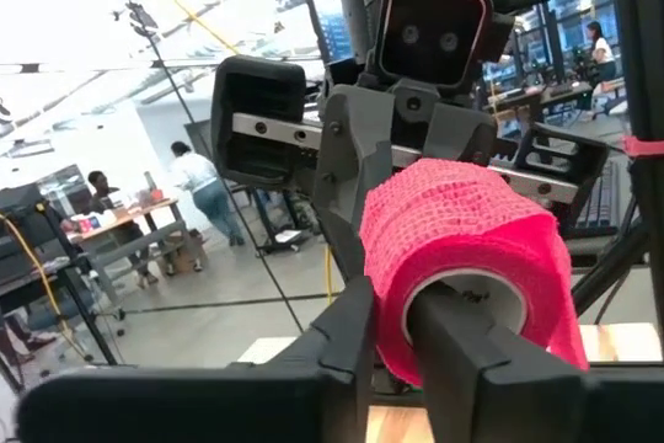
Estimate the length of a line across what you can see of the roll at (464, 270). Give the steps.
True span ≈ 4.9 cm
Edges: (373, 285), (568, 253)
Span in the image = √((568 − 373)² + (285 − 253)²) = 198 px
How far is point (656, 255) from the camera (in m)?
0.38
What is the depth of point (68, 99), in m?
4.21
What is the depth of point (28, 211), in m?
2.24
